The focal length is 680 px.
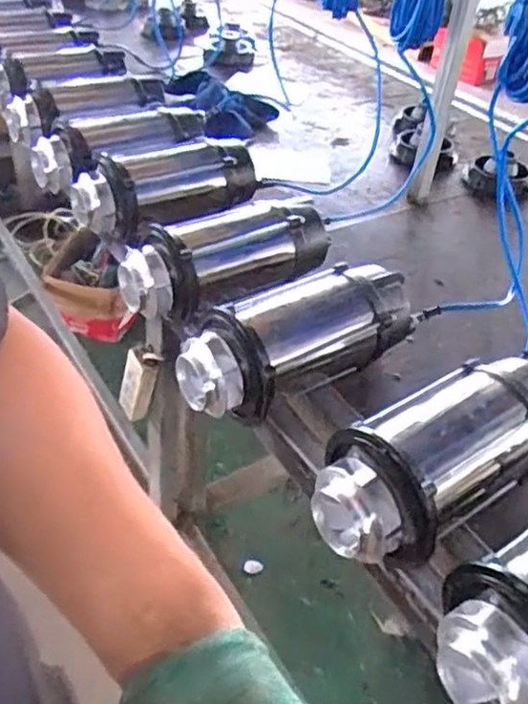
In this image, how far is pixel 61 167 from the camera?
1162 millimetres

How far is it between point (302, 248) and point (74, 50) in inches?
35.47

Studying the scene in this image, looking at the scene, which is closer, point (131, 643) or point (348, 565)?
point (131, 643)

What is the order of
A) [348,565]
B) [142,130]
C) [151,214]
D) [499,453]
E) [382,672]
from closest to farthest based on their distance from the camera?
[499,453], [151,214], [142,130], [382,672], [348,565]

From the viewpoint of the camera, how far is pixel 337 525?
698mm

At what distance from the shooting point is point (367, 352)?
35.45 inches

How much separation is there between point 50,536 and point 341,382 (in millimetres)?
574

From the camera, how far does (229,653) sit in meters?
0.36

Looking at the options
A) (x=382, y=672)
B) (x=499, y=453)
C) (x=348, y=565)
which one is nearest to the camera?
(x=499, y=453)

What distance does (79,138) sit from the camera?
3.673ft

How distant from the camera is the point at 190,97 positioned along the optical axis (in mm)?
1559

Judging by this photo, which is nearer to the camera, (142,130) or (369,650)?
(142,130)

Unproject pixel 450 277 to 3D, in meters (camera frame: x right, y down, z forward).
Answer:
(0.303, -0.123, 1.100)

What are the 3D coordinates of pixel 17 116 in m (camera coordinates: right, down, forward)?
(-0.471, -0.452, 1.275)

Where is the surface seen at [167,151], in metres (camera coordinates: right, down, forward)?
(-0.168, -0.350, 1.163)

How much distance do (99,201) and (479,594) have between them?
2.566ft

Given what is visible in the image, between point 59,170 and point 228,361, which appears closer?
point 228,361

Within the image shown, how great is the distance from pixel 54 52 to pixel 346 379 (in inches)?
46.68

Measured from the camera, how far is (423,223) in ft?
4.07

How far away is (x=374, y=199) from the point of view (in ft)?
4.30

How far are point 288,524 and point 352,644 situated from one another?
289 millimetres

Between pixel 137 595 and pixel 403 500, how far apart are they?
1.103 ft

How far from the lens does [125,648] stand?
1.238ft
